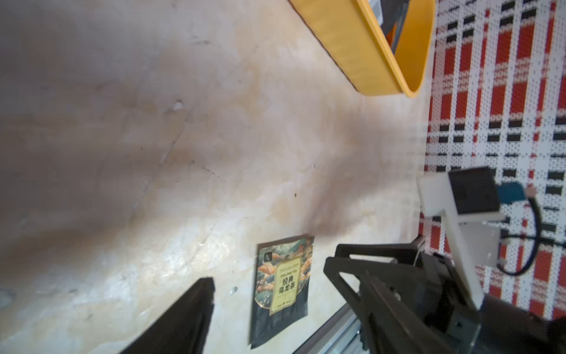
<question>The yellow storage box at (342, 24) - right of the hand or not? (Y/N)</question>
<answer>Y</answer>
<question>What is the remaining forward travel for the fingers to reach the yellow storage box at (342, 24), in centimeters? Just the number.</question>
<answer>14.8</answer>
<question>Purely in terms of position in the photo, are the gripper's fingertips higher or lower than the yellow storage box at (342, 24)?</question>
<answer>lower</answer>
